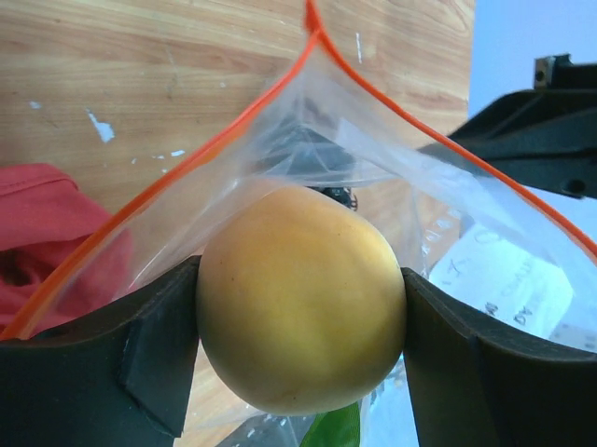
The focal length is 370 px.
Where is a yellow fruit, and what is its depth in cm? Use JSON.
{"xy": [301, 306], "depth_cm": 10.5}
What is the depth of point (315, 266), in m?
0.107
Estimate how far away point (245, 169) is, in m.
0.248
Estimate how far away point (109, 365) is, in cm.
7.1
